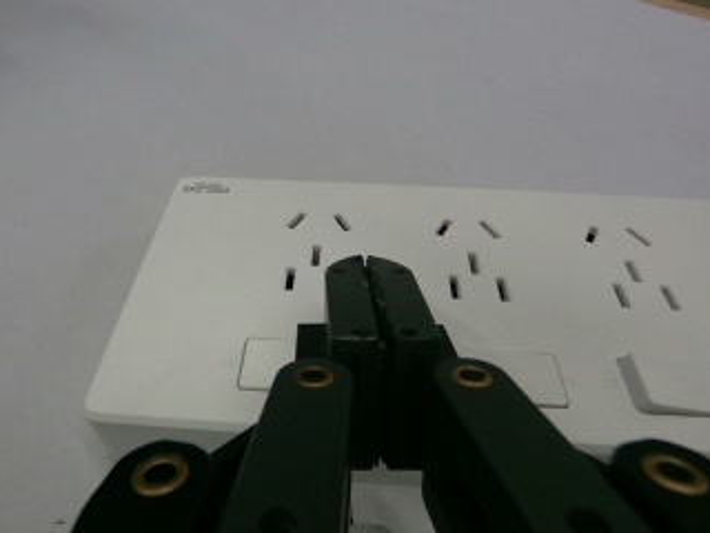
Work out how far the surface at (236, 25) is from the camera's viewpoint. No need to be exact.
I'd say 302mm.
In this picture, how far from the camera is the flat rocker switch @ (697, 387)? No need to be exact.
About 112mm from the camera.
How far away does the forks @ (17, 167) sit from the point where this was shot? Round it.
I'd need a view that shows the forks, and this one doesn't.
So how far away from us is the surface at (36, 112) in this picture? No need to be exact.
Its depth is about 223mm.
